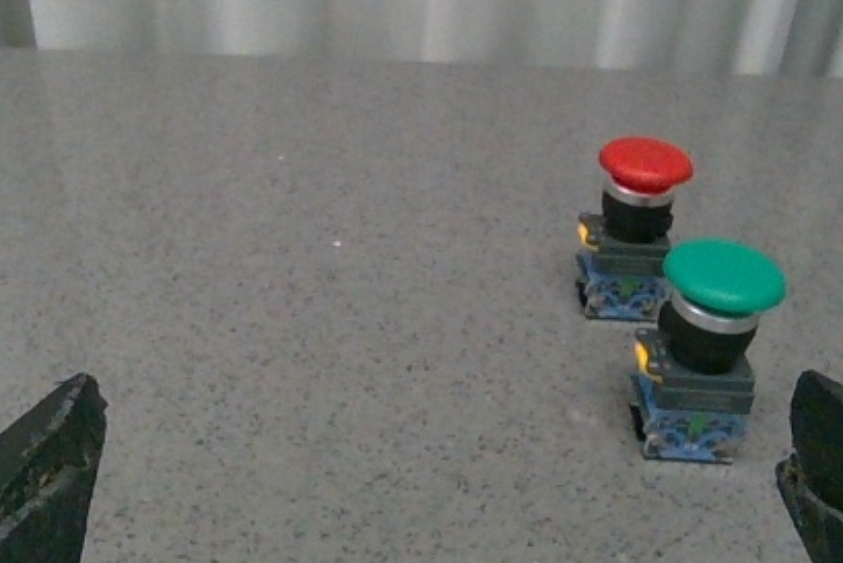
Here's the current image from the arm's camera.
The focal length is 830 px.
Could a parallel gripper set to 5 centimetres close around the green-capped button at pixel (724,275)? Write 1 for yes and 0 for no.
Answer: 1
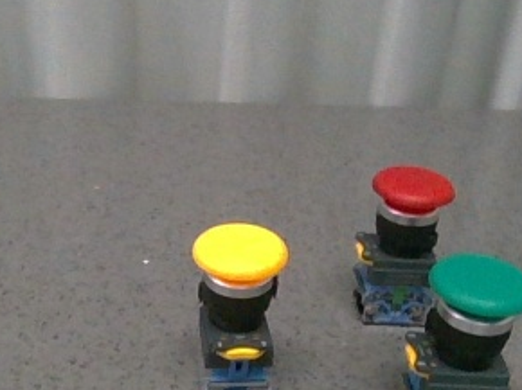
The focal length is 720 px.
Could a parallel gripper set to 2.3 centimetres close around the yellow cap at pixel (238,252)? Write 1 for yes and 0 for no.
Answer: 0
